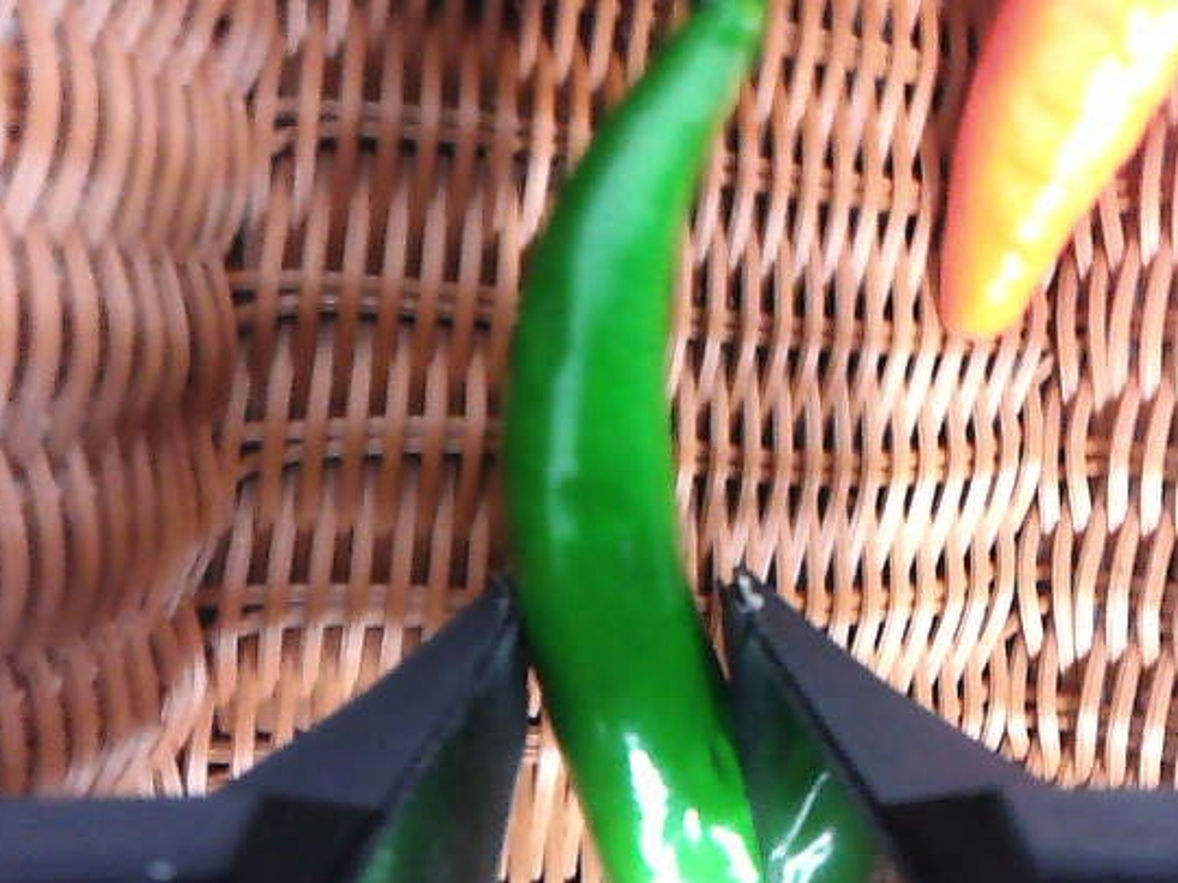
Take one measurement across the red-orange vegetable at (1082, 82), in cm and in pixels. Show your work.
True size ≈ 2.7 cm
Endpoints: (989, 31), (1149, 120)
Size in pixels = √((1149 - 989)² + (120 - 31)²) = 183 px
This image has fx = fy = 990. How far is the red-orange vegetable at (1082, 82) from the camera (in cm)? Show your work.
Depth = focal length × true size / size in pixels = 990 × 2.7 / 183 = 14.6 cm
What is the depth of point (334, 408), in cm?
13.4
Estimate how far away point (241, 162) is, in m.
0.13
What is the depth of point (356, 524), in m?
0.14
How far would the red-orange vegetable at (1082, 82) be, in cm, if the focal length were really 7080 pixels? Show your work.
Depth = focal length × true size / size in pixels = 7080 × 2.7 / 183 = 104.5 cm
